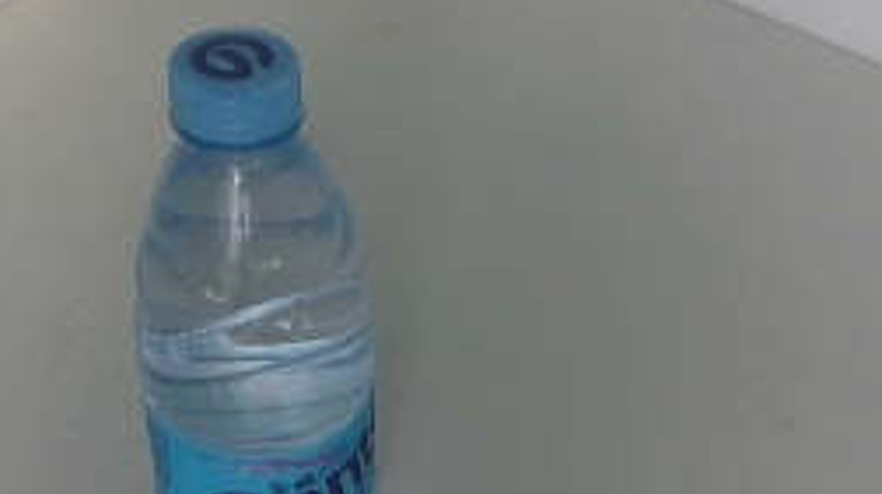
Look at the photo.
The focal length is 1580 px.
Suppose the photo is turned upside down. Does the bottle at 257,338 end up nearer the top than the blue cap at 236,68?
=> yes
The left gripper takes the blue cap at 236,68 and the right gripper takes the bottle at 257,338, both held across their width. Which gripper is opened further, right arm or left arm?
=> right arm
Does the bottle at 257,338 come after or before the image centre in a right-to-left scan?
=> after
To slide the bottle at 257,338 to the horizontal centre of the photo, which way should it move, right or left?
=> right
